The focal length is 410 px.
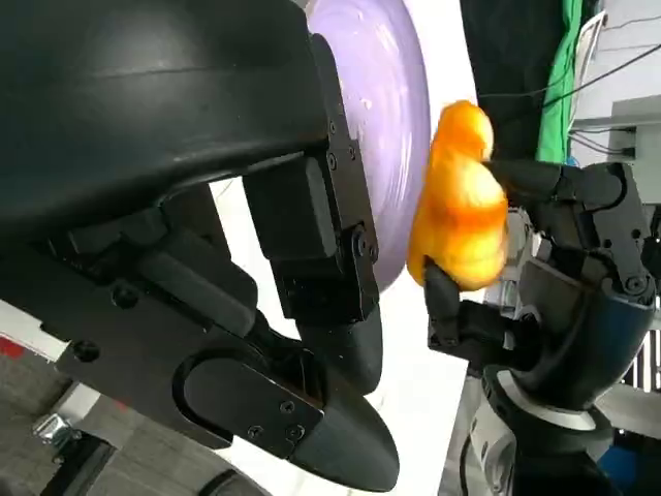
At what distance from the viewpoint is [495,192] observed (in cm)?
19.0

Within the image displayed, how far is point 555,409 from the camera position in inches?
7.76

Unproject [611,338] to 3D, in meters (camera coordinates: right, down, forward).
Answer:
(0.120, 0.039, 0.175)

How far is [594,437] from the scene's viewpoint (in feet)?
0.63

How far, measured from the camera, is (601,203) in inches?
7.16

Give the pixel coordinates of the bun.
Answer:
[461, 202]

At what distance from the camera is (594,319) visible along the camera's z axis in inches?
6.87

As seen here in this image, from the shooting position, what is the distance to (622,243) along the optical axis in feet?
0.59

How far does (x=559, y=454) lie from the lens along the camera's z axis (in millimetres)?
189

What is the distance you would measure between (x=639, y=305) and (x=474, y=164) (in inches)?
3.59

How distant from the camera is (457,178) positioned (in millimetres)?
189

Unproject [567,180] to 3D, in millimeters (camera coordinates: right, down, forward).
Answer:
(105, -32, 183)

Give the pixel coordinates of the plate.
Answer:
[387,125]
